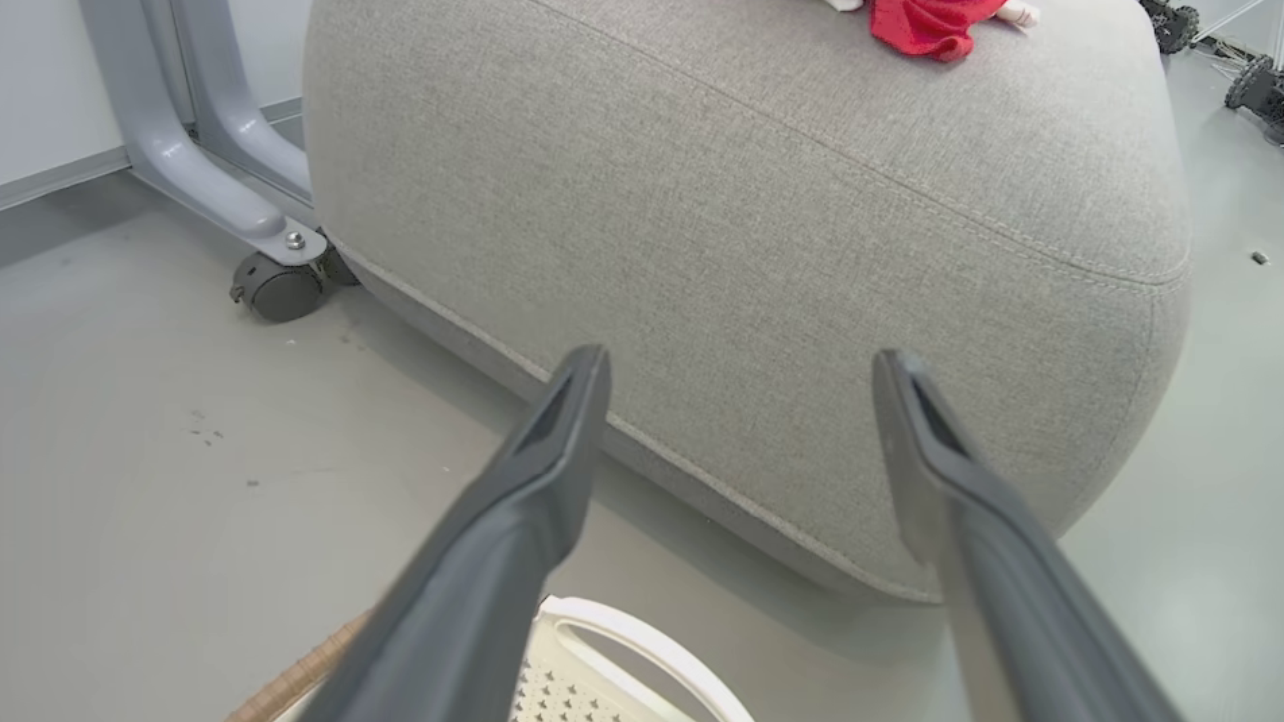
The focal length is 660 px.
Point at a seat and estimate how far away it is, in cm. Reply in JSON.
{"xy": [734, 166], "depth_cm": 31.4}
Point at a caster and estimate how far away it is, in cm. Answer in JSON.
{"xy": [274, 282], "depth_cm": 52.8}
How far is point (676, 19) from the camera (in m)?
0.34
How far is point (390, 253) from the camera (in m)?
0.45
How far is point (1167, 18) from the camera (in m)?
2.46
